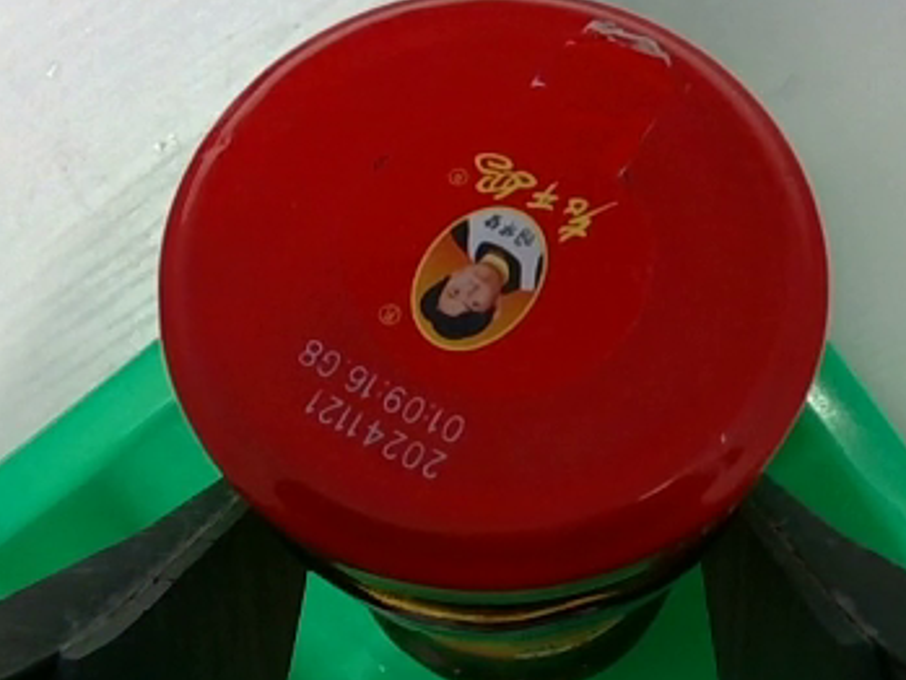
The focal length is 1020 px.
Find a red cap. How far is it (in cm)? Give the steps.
Location: (494, 250)
Endpoints: (162, 293), (826, 293)
Apparent span = 826 − 162 = 664 px
True span ≈ 6.5 cm
Depth = focal length × true span ÷ apparent span = 1020 × 6.5 ÷ 664 = 10.0 cm
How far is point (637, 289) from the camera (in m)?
0.10
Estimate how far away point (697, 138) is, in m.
0.10
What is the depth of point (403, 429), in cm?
9.4
